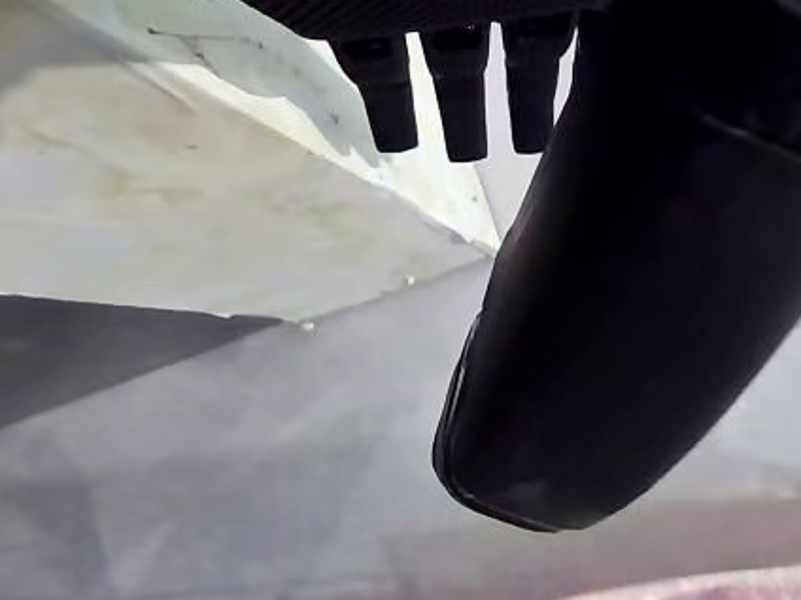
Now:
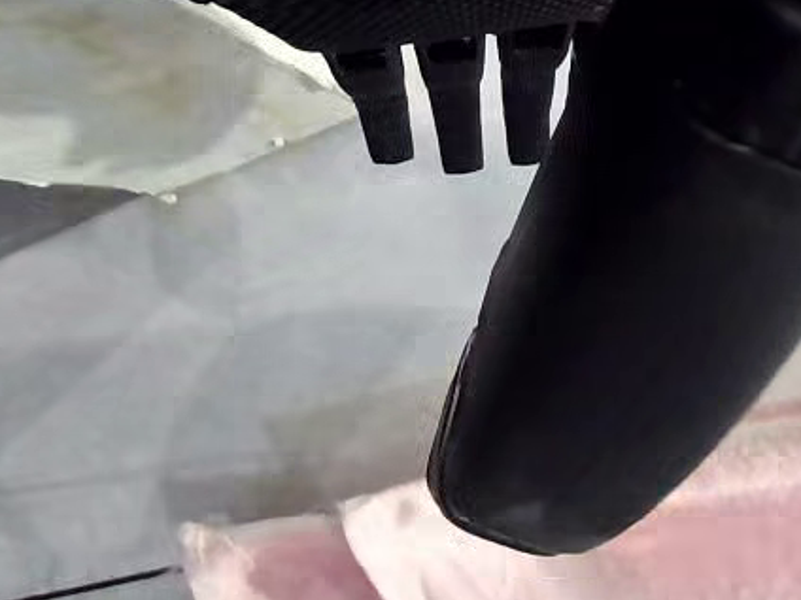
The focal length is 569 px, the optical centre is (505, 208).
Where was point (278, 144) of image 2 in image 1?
[410, 282]
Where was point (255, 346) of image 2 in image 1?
[376, 467]
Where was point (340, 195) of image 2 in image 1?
[460, 328]
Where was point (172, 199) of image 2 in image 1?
[310, 326]
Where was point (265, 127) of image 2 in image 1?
[399, 266]
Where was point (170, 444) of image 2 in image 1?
[288, 561]
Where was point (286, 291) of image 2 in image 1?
[407, 415]
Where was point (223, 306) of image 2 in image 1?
[348, 427]
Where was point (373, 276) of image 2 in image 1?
hidden
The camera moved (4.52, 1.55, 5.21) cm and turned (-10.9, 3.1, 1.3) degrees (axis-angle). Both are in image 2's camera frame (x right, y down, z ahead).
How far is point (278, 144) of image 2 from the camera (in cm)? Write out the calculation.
Same point in image 1: (410, 282)
Lens distortion: small
Without the rotation = (410, 282) rotated by (10.9, -3.1, -1.3) degrees = (379, 176)
Disparity in x = 379 - 278 = 101 px
Pixels from centre = 379 - 505 = -126 px
Depth = (focal length * move right - pixels from centre * move ahead) / disparity = (569 * 4.52 - (-126) * 5.21) / 101 = (2571.88 - (-656.46)) / 101 = 3228.34 / 101 = 32.0 cm
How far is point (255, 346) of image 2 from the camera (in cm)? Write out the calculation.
Same point in image 1: (376, 467)
Lens distortion: small
Without the rotation = (376, 467) rotated by (10.9, -3.1, -1.3) degrees = (357, 351)
Disparity in x = 357 - 255 = 102 px
Pixels from centre = 357 - 505 = -148 px
Depth = (focal length * move right - pixels from centre * move ahead) / disparity = (569 * 4.52 - (-148) * 5.21) / 102 = (2571.88 - (-771.08)) / 102 = 3342.96 / 102 = 32.8 cm
